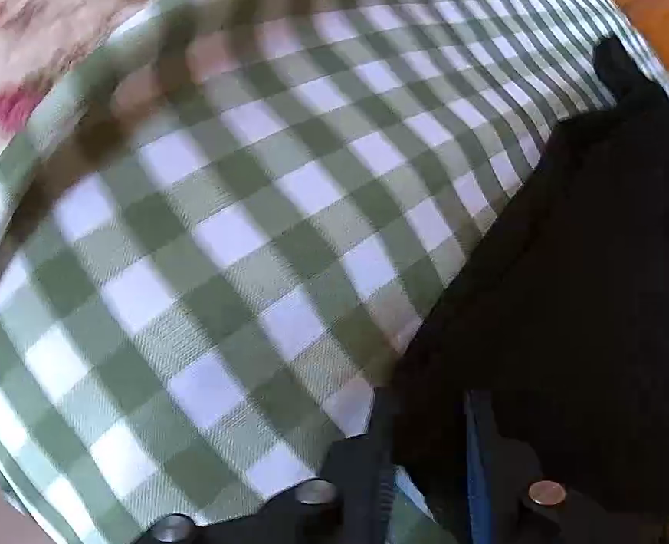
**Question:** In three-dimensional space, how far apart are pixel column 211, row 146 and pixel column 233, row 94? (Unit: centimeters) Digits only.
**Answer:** 2.3

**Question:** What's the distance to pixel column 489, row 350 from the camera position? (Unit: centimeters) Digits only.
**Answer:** 15.6

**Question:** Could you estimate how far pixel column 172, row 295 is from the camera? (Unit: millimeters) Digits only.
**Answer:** 131

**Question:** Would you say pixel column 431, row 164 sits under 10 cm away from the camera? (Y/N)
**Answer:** N.

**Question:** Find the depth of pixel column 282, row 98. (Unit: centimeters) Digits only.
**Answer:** 16.4

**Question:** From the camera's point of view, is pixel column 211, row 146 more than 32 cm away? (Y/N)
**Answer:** N.

